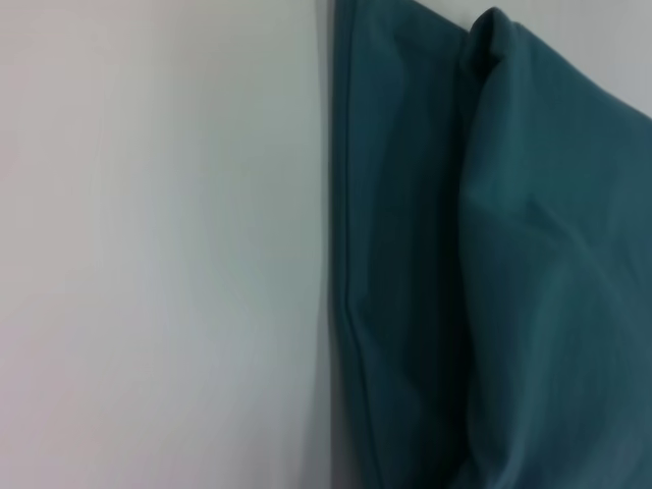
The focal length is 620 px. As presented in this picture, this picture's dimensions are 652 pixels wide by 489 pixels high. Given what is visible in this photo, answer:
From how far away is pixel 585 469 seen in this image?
236 mm

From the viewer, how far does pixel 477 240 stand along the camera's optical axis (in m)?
0.23

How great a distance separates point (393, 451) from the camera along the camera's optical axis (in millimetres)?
207

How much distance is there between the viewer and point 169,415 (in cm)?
16.3

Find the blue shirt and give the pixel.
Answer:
[509,256]

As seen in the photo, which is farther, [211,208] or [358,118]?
[358,118]

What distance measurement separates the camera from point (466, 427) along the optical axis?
219mm

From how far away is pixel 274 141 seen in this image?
0.21 meters

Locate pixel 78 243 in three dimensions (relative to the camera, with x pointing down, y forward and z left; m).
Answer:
(-0.001, 0.159, 0.061)

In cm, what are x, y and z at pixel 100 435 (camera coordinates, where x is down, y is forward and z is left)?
(4.5, 15.2, 5.3)

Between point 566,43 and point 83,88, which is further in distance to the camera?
point 566,43

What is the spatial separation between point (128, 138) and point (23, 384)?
0.07 m

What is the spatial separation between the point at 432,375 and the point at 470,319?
25mm

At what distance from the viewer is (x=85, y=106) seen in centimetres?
17.0

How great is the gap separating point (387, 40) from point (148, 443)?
0.586ft

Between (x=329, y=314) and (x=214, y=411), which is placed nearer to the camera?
(x=214, y=411)

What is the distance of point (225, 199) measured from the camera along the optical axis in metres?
0.19

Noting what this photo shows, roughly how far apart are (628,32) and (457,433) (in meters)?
0.34
